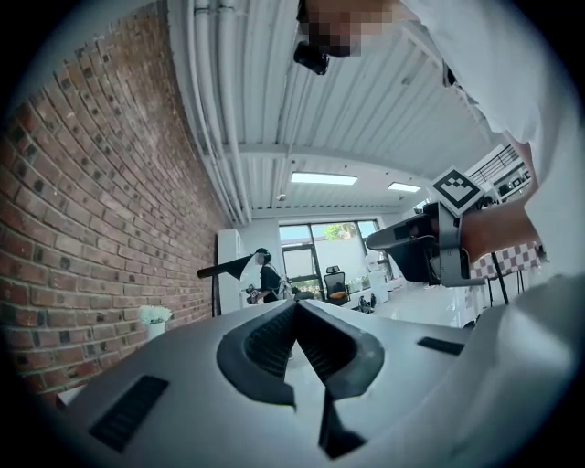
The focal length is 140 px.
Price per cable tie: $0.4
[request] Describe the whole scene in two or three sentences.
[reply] A wide fisheye view from a gripper, with its dark ribbed jaws at the bottom, looks across a bright room with a red brick wall on the left and a white ribbed ceiling. A person in white leans in at the right, with a dark device carrying a black-and-white square marker by their arm. Another person, an office chair and large windows are in the background.
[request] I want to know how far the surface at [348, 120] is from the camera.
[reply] It's roughly 1.51 m from the lens.
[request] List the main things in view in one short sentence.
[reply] There is a brick wall, ceiling lights, pipes, windows, an office chair, two people, a square marker and a gripper's dark jaws.
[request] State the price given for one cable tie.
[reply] One cable tie costs $0.4.
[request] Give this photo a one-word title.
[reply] Workshop
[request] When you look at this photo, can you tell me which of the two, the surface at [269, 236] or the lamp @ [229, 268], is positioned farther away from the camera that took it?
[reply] The surface at [269, 236], by depth.
